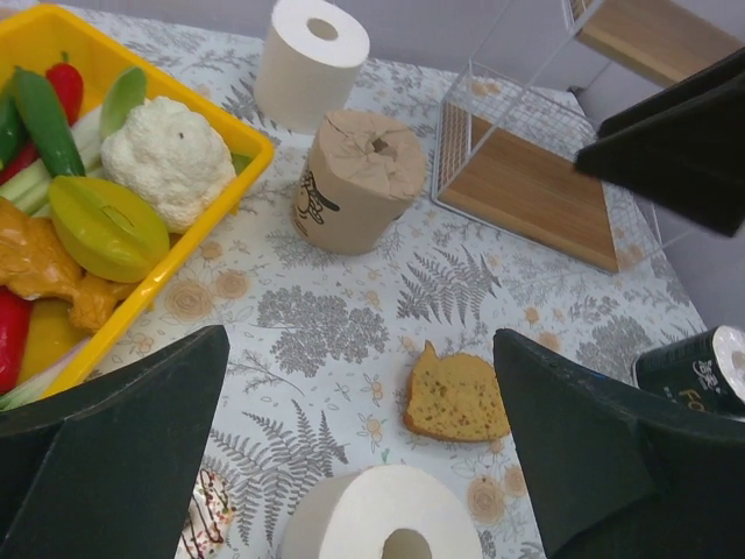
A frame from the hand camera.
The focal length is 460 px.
Question: If this image had been mistakenly mirrored left-to-right, on which side of the bread slice at column 456, row 404 would the cauliflower at column 167, row 154 appear, right or left?
Answer: right

Question: Seen from the camera, is the motion left or right when the hand shifts sideways from where the cauliflower at column 167, row 154 is to where the white roll at column 317, row 47 is?
Answer: right

Question: Reading the photo row by row from the bottom, which of the bread slice at column 456, row 404 or the tan roll at column 363, row 175 would you reach first?
Answer: the bread slice

Question: In which direction, leftward or rightward from the camera, would a sideways sweep of the bread slice at column 456, row 404 bring it into contact with the white roll at column 317, row 47?
Answer: leftward

